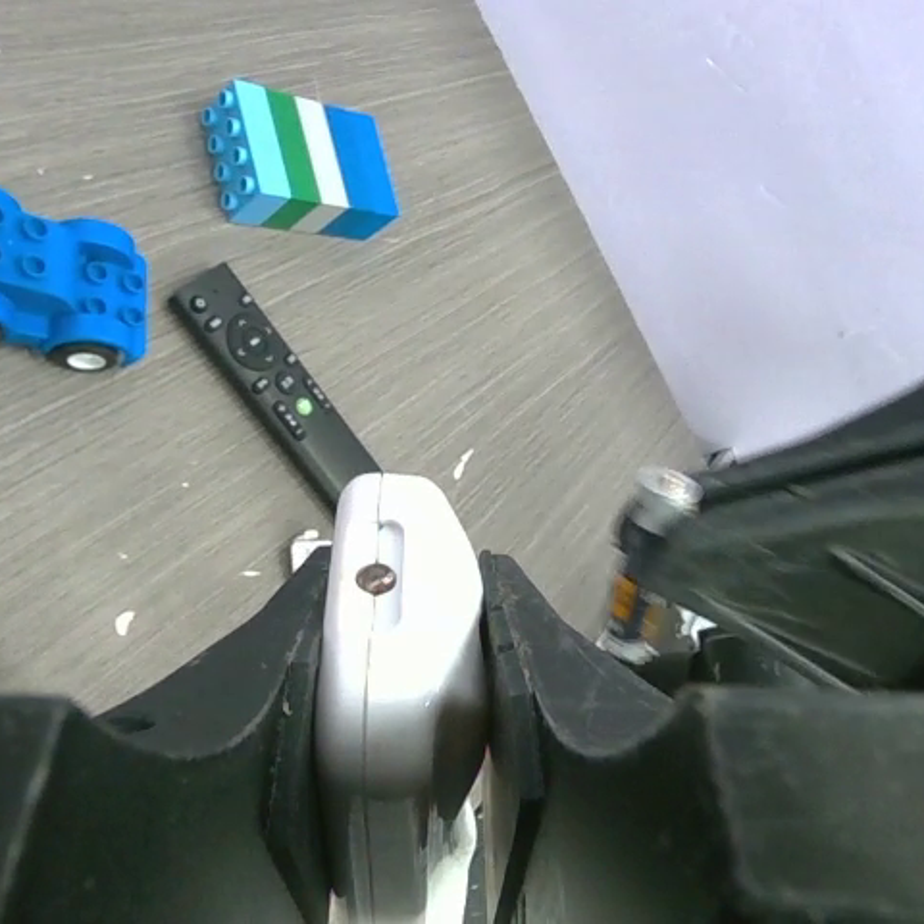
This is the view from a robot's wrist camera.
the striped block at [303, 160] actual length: 10.4 cm.
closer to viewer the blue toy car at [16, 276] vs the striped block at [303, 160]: The blue toy car.
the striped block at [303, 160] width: 7.2 cm.
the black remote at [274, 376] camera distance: 41.1 cm.
